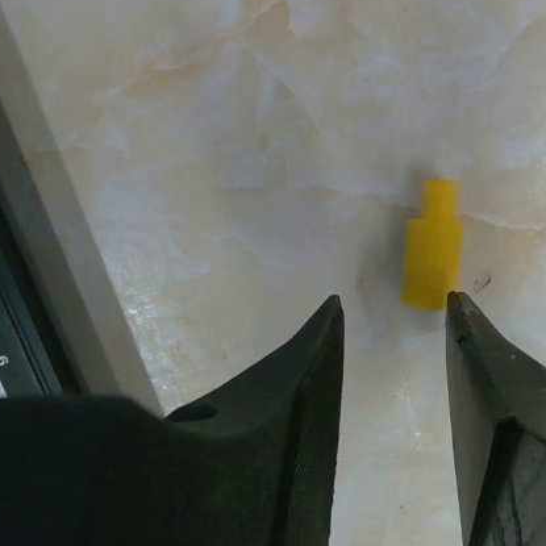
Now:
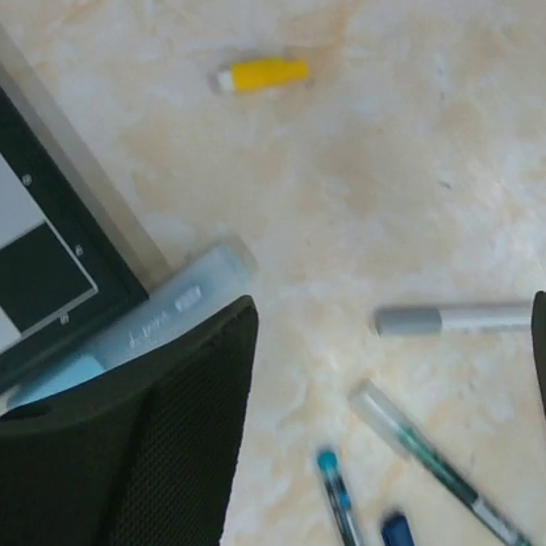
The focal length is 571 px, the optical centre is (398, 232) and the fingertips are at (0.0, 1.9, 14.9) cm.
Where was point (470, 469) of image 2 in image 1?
out of view
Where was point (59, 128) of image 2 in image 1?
[81, 259]
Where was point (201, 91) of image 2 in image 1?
[310, 256]
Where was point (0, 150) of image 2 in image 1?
out of view
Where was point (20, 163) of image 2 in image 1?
out of view
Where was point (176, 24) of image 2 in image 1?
[302, 138]
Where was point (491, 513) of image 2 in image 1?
out of view
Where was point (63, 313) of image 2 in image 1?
out of view
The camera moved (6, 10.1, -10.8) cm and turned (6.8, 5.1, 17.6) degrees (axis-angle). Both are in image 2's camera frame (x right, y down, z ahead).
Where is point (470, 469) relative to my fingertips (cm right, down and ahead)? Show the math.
In image 1: out of view, so can't triangulate
Depth ≈ 29.6 cm
Right of the camera = (x - centre x) * depth / focal length = (470 - 398) * 29.6 / 571 = 3.7 cm
Down from the camera = (y - centre y) * depth / focal length = (469 - 232) * 29.6 / 571 = 12.3 cm
Offset = (right, down, depth) - fingertips = (3.7, 12.3, 29.6) - (0.0, 1.9, 14.9) = (3.7, 10.4, 14.7) cm
Would the fingertips close on that exact spot? no
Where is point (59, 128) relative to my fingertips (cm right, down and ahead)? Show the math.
In image 1: (81, 259)
Lens distortion: small
Corrected for the turn = (81, 259) rotated by (-6.8, -5.1, -17.6) degrees = (39, 441)
Parallax in y = 441 - 128 = 313 px
Pixels from centre = 441 - 232 = 209 px
Depth = (focal length * move down - pixels from centre * move ahead) / parallax = (571 * 10.1 - 209 * (-10.8)) / 313 = (5767.1 - (-2257.2)) / 313 = 8024.3 / 313 = 25.6 cm
Right of the camera ≈ -15.3 cm
Down from the camera ≈ -4.8 cm
Offset = (right, down, depth) - fingertips = (-15.3, -4.8, 25.6) - (0.0, 1.9, 14.9) = (-15.3, -6.7, 10.7) cm
Would the fingertips close on that exact spot? no
